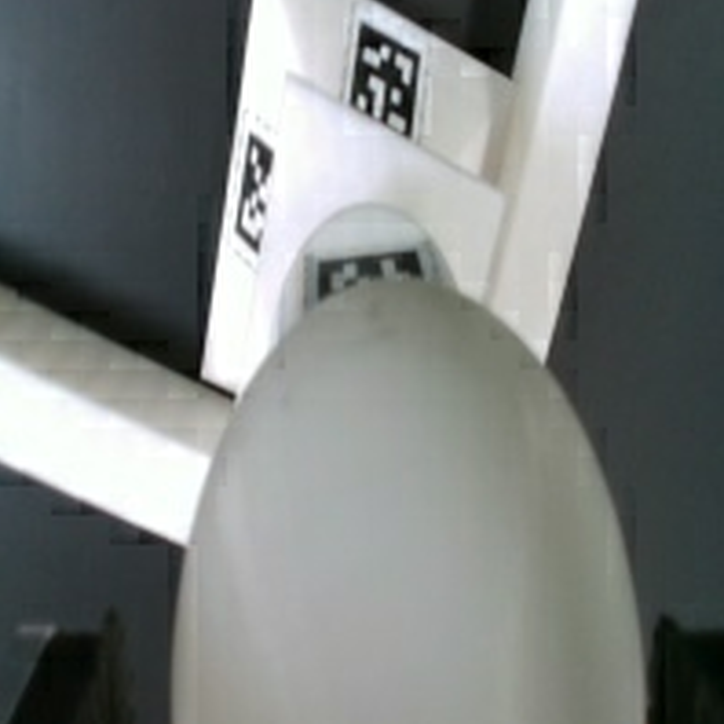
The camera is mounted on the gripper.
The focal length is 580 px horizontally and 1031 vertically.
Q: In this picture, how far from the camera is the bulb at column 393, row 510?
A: 61 millimeters
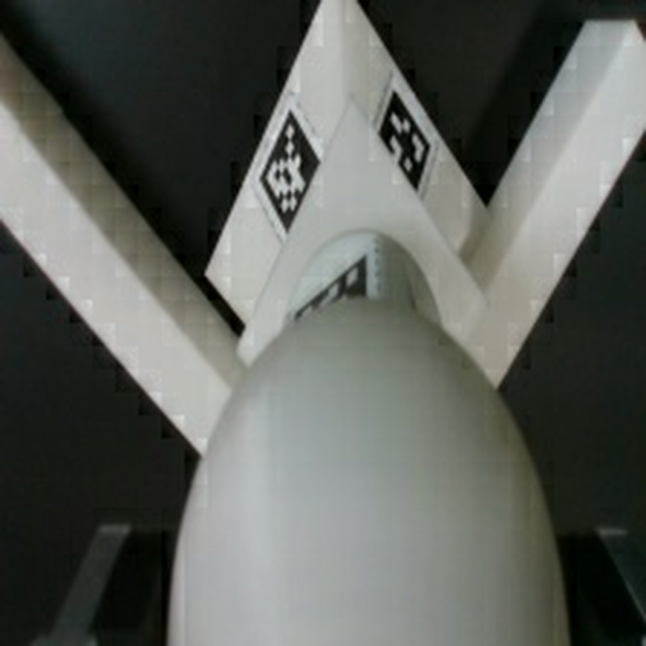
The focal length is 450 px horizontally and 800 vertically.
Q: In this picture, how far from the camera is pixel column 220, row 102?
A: 184 millimeters
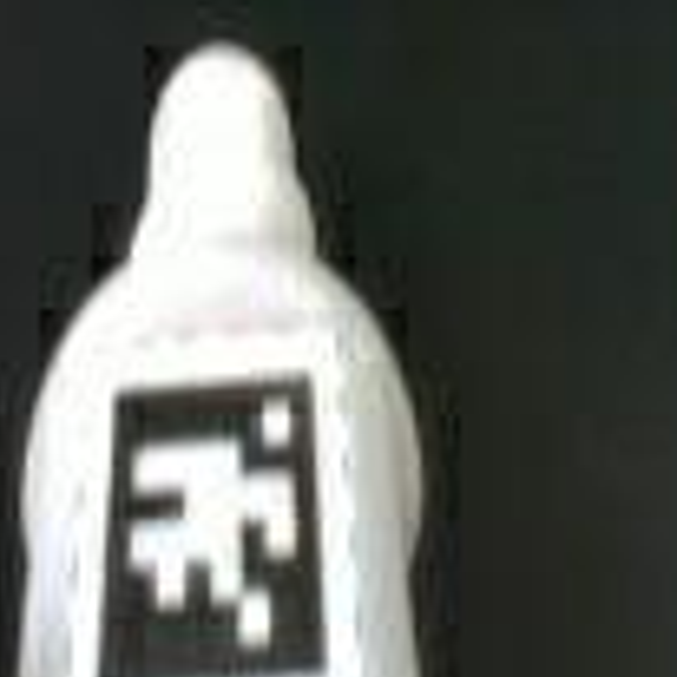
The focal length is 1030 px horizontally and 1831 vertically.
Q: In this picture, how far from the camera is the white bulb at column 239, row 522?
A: 92 millimeters
